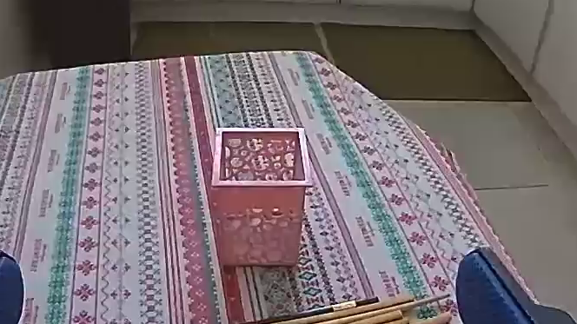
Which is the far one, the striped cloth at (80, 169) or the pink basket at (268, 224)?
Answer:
The striped cloth
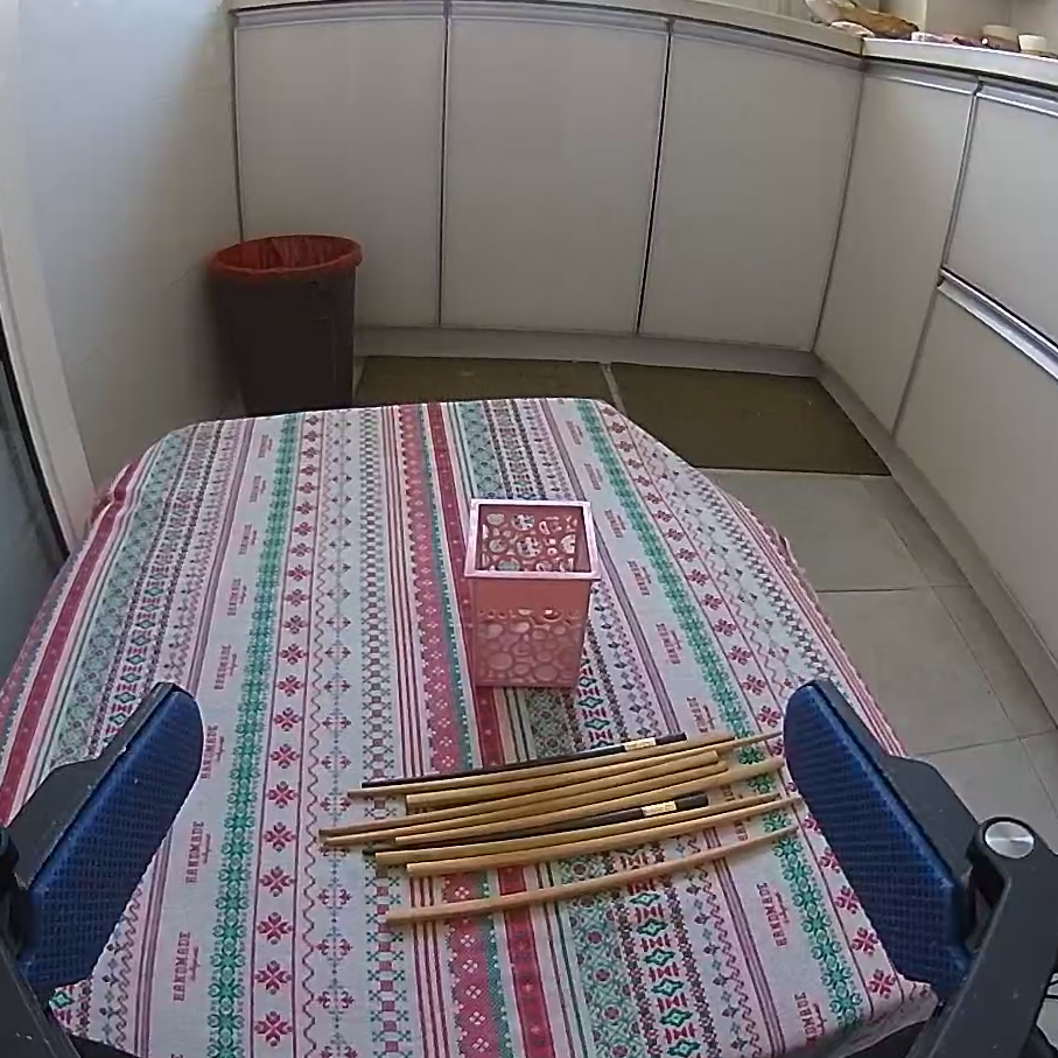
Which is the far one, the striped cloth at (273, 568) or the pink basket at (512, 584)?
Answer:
The striped cloth
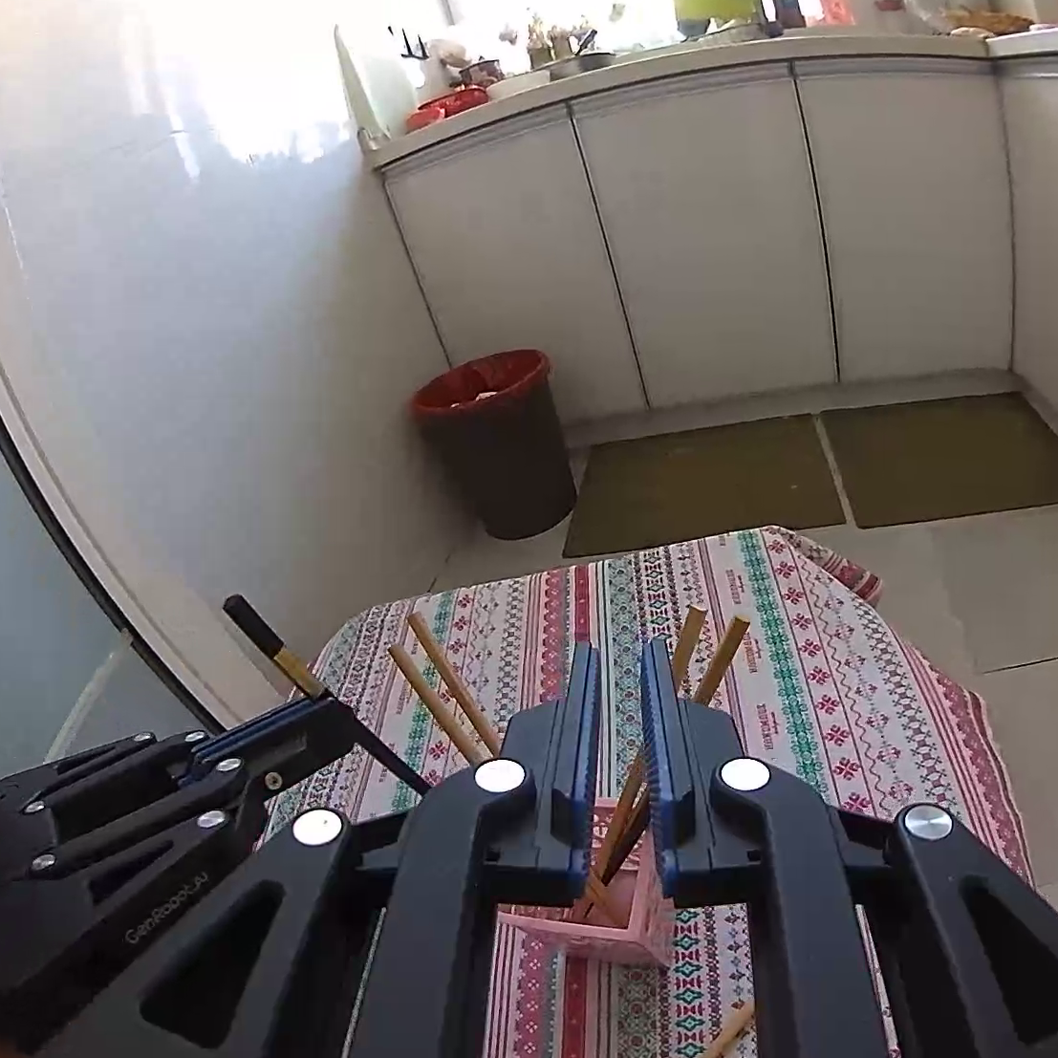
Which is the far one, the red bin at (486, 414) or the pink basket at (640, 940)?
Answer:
The red bin
